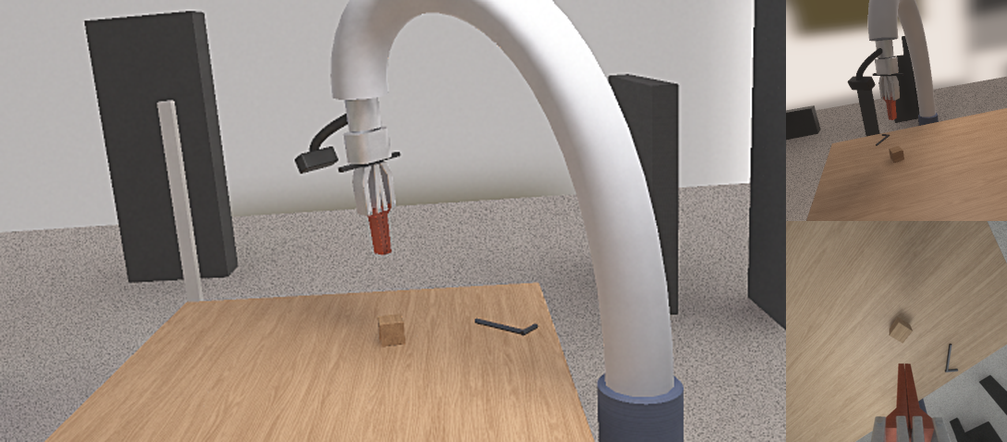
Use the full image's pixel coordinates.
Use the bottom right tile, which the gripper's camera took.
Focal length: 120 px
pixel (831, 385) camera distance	32.3 centimetres.
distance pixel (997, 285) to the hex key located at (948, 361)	18.9 centimetres.
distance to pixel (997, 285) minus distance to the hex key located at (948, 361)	-6.7 centimetres.
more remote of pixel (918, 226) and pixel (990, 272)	Pixel (990, 272).
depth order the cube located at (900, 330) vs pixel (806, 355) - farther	Pixel (806, 355).
